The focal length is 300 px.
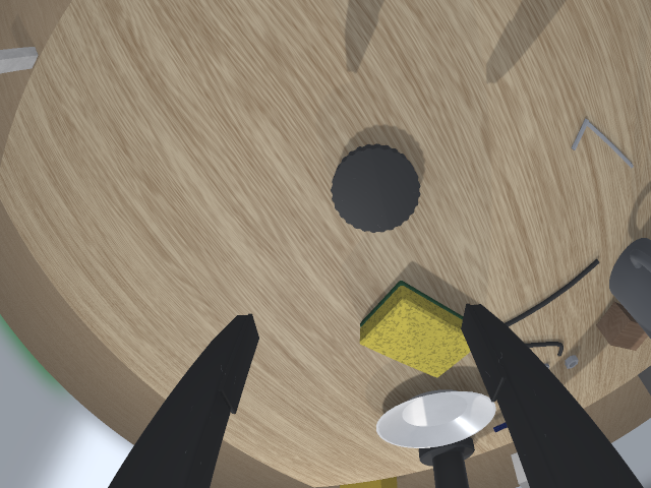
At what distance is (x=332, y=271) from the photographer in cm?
24.3

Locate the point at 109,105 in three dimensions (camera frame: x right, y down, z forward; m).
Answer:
(-0.189, -0.117, 0.196)

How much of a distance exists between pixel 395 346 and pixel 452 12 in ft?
0.837

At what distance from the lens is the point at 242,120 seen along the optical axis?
19.4 centimetres

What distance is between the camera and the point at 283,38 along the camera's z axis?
165 millimetres

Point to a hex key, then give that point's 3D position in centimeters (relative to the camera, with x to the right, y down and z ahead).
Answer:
[601,136], at (21.1, -8.5, 15.3)

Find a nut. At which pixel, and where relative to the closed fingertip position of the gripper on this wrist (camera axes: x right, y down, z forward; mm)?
[571,362], offset (281, 117, 151)

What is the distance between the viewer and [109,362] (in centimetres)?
180.9

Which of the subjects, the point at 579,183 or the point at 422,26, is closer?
the point at 422,26

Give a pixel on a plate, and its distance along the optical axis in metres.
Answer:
(435, 419), 0.331 metres

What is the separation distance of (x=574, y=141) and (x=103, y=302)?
1.692 feet

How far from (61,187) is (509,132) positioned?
42.3 cm

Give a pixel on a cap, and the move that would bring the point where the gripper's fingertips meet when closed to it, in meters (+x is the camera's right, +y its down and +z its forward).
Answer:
(375, 188), offset (0.020, -0.065, 0.081)

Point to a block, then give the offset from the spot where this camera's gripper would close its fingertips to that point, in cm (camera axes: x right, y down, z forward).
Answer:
(622, 328), offset (29.9, 6.3, 9.2)

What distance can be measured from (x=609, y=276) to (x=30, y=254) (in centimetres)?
269.5

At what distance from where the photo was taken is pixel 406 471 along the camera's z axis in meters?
0.442

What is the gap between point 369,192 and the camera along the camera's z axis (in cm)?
19.1

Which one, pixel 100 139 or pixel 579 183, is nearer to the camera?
pixel 579 183

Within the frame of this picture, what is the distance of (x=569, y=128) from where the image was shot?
0.160 m

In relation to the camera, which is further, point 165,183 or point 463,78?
point 165,183

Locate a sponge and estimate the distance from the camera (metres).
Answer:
(415, 330), 0.228 metres

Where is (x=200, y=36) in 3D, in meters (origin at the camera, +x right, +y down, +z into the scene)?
(-0.092, -0.145, 0.167)

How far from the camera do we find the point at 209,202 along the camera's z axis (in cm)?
22.7
